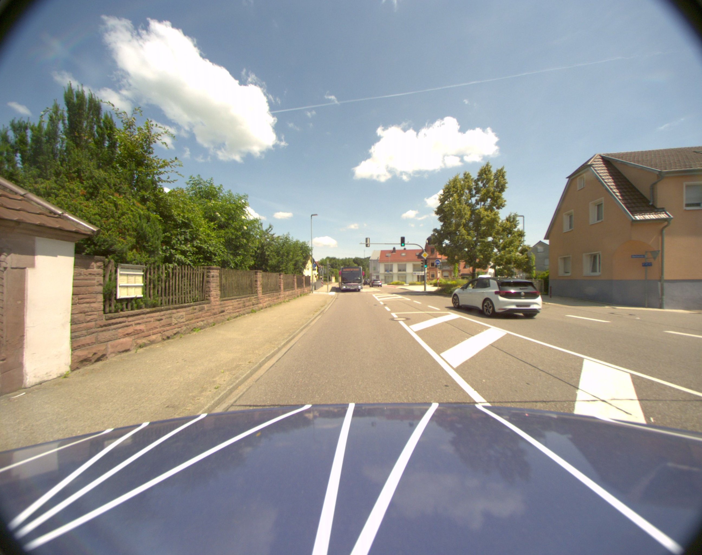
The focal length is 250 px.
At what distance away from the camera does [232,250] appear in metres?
9.61

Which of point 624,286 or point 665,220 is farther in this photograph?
point 624,286

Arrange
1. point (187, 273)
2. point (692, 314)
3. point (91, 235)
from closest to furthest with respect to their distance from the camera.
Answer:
point (91, 235) < point (187, 273) < point (692, 314)

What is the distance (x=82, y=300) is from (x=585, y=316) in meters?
16.1

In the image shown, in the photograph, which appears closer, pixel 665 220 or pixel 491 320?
pixel 491 320

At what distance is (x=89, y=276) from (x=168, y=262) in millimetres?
2015

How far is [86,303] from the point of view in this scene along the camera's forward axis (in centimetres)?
413

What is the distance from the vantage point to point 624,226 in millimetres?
13484

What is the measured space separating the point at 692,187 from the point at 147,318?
23610 millimetres

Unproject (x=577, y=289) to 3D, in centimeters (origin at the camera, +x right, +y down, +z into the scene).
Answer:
(1570, 62, 1723)

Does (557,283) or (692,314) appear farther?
(557,283)

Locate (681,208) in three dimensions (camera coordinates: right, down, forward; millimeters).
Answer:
(16819, -3678, 12618)

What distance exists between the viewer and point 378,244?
2650 centimetres

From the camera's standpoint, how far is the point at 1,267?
3.12 m

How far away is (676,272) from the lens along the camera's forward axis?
12731mm

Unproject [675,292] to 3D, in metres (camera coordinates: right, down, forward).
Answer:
(16.78, 0.62, 12.79)

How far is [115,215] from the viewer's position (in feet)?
15.8

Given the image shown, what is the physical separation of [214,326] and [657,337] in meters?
12.9

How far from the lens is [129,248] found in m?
5.03

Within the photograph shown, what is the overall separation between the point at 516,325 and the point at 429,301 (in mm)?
8903

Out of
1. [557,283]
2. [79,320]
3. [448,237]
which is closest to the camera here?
[79,320]

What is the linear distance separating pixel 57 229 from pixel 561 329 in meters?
12.1

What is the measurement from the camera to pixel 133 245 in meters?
5.11
